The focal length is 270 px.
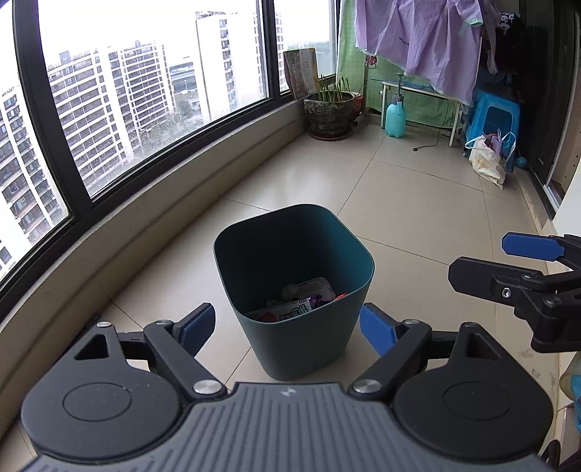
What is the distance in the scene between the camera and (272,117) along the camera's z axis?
1272 millimetres

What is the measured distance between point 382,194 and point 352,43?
4.073 feet

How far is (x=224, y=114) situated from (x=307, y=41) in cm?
92.8

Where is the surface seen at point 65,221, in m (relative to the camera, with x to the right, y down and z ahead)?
(-0.620, -0.039, 0.579)

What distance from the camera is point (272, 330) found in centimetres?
32.9

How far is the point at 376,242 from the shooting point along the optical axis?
0.82m

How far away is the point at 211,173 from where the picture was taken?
3.299 ft

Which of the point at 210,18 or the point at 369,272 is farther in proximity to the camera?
the point at 210,18

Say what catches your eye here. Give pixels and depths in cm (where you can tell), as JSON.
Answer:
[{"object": "curved window ledge", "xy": [151, 217]}, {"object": "teal bin", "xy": [294, 286], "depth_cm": 62.8}, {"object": "tiled floor", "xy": [418, 203], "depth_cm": 97.4}]

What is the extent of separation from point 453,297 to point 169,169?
38.06 inches

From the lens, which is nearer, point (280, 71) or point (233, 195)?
point (233, 195)

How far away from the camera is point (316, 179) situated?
1.14m

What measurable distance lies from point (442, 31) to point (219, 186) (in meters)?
1.39

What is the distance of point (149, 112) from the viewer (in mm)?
763

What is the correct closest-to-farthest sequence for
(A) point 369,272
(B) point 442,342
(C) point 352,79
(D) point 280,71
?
(B) point 442,342, (A) point 369,272, (D) point 280,71, (C) point 352,79

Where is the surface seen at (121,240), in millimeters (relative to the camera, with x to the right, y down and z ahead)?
(-492, 14, 711)

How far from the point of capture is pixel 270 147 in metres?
1.33

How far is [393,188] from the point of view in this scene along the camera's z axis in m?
1.07
